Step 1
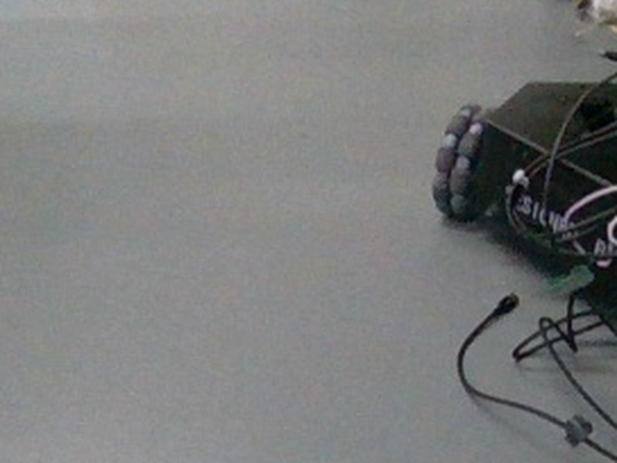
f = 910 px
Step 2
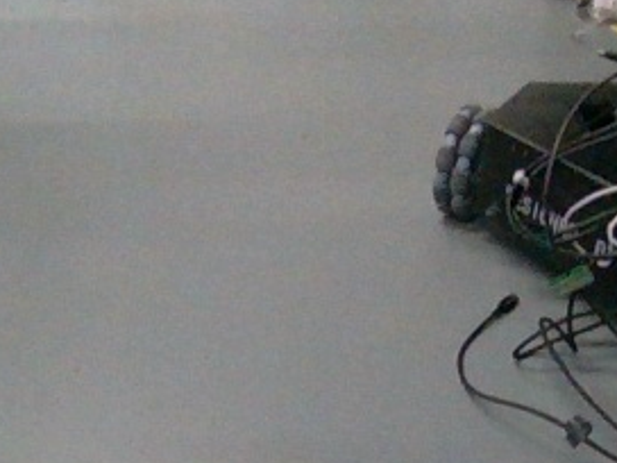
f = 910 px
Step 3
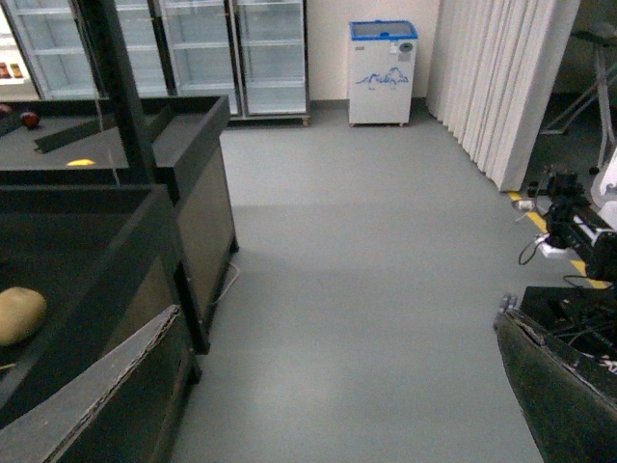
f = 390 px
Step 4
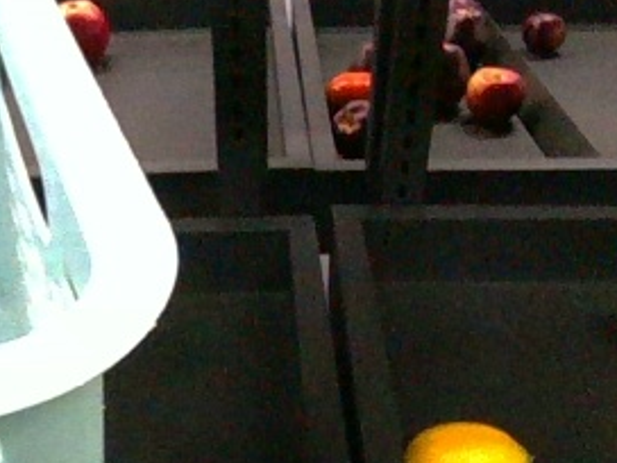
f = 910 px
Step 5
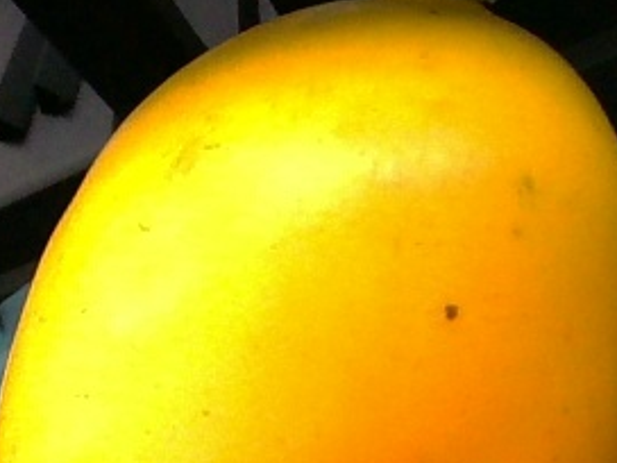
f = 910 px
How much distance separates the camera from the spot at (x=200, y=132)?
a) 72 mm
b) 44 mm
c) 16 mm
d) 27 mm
a) 72 mm
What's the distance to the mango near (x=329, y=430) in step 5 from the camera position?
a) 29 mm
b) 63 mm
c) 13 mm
b) 63 mm
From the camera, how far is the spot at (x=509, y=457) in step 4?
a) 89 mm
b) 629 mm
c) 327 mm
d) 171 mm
b) 629 mm
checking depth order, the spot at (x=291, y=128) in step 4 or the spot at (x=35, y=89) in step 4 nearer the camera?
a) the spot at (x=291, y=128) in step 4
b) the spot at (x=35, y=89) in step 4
b) the spot at (x=35, y=89) in step 4
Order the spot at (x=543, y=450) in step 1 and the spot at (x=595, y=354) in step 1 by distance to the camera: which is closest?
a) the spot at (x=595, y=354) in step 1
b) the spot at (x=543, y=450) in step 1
b) the spot at (x=543, y=450) in step 1
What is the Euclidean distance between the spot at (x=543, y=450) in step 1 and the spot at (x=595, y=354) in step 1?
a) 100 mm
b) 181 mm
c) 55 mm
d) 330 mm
b) 181 mm
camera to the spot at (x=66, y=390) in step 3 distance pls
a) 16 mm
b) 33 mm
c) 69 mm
c) 69 mm
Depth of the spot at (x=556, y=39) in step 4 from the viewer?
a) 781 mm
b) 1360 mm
b) 1360 mm
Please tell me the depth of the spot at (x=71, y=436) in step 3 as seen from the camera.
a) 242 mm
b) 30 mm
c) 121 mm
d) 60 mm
d) 60 mm
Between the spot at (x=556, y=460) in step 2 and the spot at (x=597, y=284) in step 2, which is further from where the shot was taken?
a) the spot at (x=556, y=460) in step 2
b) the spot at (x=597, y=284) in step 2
b) the spot at (x=597, y=284) in step 2
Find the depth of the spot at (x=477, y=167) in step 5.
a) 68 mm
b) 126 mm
a) 68 mm
